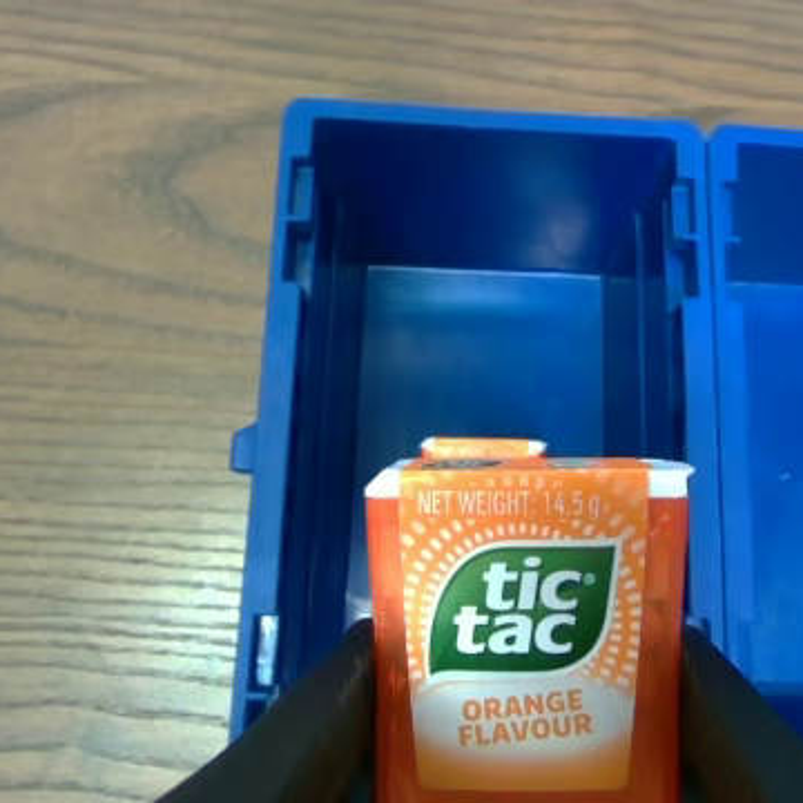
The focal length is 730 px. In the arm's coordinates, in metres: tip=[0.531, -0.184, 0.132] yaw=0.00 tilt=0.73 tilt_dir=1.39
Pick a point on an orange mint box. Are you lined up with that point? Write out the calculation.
Orange mint box: pixel (529, 636)
Where the gripper would land if lowered straight down: (514, 670)
Gap right in the image ≈ 0.000 m
Gap up in the image ≈ 0.006 m
Image right, in the arm's axes = (cos(yaw), sin(yaw)) = (cos(0.00), sin(0.00)) = (1.000, 0.000)
Image up, in the arm's axes = (-sin(yaw), cos(yaw)) = (0.000, 1.000)
Move = gap right × image right + gap up × image up = 0.000 × (1.000, 0.000) + 0.006 × (0.000, 1.000) = (0.000, 0.006) m
New position = tip + move = (0.531, -0.184) + (0.000, 0.006) = (0.531, -0.178) m
Length of the move = √(0.000² + 0.006²) = 0.006 m
Lined up (within 0.02 m)? 0.006 < 0.02, so yes
